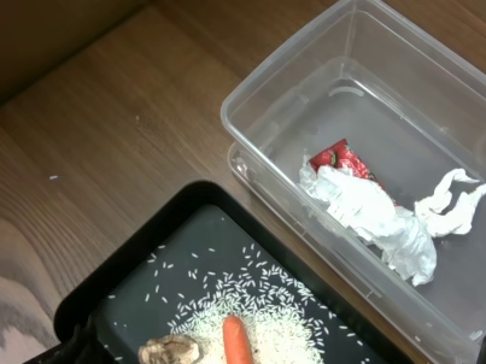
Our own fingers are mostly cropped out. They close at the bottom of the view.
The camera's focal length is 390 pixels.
The black tray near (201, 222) left of the gripper? yes
What is the depth value of the black tray? Answer in a sentence. In camera coordinates, the black tray has a depth of 39.1 cm.
